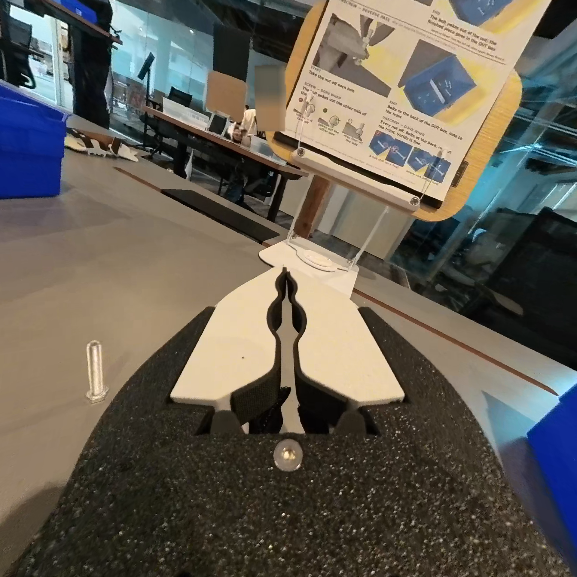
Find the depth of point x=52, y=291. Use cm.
That's 19.6 centimetres.
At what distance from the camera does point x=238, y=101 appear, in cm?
It's roughly 167.1 centimetres from the lens.
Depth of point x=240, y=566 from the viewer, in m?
Its depth is about 0.036 metres.
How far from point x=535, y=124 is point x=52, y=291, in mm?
The distance is about 4861 millimetres.
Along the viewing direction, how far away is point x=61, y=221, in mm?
Depth: 282 millimetres.
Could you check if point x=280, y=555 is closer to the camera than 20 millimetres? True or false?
False.
